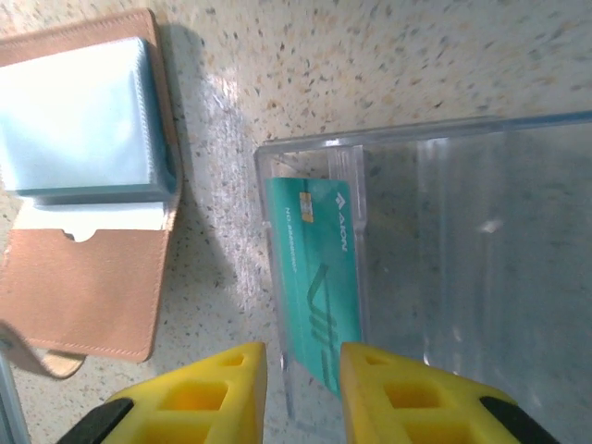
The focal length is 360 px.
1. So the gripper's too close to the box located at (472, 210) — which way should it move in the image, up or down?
down
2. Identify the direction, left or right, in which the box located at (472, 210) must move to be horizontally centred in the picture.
left
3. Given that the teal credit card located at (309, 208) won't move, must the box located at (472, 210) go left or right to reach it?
left
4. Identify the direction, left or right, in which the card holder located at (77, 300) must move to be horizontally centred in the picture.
right
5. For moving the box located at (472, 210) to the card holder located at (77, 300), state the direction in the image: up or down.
down
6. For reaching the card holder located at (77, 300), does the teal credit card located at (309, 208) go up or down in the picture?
down
